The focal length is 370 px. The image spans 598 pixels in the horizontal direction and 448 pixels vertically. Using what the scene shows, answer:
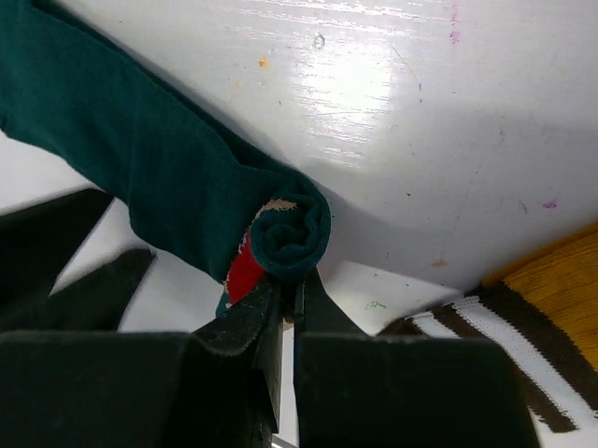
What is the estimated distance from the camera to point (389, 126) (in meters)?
0.11

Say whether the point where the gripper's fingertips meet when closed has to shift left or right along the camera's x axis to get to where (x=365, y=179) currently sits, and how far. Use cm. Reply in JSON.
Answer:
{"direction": "right", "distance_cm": 2.6}

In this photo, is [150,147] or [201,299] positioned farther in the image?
[201,299]

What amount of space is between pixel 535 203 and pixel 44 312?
0.17 metres

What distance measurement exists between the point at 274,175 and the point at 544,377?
124mm

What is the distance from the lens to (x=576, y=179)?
9.7 cm

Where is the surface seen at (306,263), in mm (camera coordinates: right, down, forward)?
(0, 14, 121)

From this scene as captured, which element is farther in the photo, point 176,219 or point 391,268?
point 176,219

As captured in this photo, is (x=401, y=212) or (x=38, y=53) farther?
(x=38, y=53)

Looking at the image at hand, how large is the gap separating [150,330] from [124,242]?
4.23 inches

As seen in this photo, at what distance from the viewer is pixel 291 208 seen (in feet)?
0.43

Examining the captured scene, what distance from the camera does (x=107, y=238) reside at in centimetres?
23.6

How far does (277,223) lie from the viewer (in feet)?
0.42

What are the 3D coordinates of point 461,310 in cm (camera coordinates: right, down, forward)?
(5.6, 3.2, 13.2)

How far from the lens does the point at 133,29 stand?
0.13 meters

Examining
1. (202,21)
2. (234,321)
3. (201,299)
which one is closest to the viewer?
(234,321)

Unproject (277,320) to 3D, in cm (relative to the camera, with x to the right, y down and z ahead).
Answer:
(-0.8, 2.5, 9.4)

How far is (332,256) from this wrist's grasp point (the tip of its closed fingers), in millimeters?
18

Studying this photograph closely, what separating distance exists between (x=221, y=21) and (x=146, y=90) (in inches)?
1.78

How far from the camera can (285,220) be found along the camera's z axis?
130 millimetres

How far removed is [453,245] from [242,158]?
8.4 cm

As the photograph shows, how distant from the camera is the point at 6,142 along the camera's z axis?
8.67 inches

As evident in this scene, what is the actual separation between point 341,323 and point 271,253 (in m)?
0.05

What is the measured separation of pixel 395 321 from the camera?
0.531 feet

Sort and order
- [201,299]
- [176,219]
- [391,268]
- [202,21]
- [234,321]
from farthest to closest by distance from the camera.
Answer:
1. [201,299]
2. [176,219]
3. [391,268]
4. [202,21]
5. [234,321]

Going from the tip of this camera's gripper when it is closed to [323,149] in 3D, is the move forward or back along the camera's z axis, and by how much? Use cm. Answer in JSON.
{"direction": "back", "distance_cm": 2.3}

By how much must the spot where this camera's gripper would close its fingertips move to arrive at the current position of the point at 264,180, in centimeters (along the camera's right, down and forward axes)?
(-1.0, -3.4, -1.1)
